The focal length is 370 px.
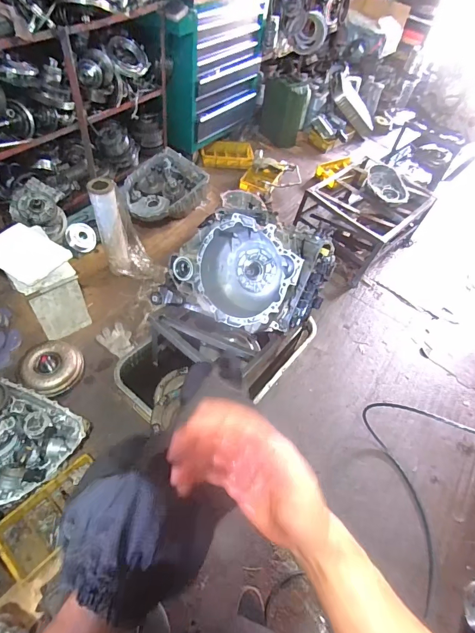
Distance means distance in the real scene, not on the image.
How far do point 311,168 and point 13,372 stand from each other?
87.01 inches

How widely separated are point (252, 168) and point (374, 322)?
4.255ft

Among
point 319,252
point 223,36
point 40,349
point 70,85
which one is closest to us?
point 319,252

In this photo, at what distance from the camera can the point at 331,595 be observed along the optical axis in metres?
0.325

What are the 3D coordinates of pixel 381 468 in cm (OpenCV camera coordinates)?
(55.3, 58.6, 143.0)

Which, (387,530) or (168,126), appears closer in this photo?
(387,530)

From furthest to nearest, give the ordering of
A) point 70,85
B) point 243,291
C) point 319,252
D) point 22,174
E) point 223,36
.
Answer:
point 223,36, point 22,174, point 70,85, point 243,291, point 319,252

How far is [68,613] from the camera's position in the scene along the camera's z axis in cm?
33.4

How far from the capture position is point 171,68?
2098 millimetres

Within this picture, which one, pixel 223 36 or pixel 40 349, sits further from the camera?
pixel 223 36

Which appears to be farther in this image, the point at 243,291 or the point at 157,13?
the point at 157,13

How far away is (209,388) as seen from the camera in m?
0.402

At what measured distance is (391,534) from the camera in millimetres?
1314

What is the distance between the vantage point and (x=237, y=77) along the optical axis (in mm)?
2485

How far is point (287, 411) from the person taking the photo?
1540 millimetres

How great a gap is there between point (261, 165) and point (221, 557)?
2.179 metres

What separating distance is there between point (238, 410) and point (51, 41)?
6.382 feet

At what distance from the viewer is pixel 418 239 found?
2267 millimetres

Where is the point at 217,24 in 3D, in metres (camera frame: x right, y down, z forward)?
(-0.114, -1.633, 2.078)

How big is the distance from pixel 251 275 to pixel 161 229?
3.295 ft

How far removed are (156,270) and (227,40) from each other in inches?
58.47

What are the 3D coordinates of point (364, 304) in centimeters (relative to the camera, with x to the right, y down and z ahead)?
(65.7, -6.3, 191.7)

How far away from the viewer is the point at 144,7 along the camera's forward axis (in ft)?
5.945
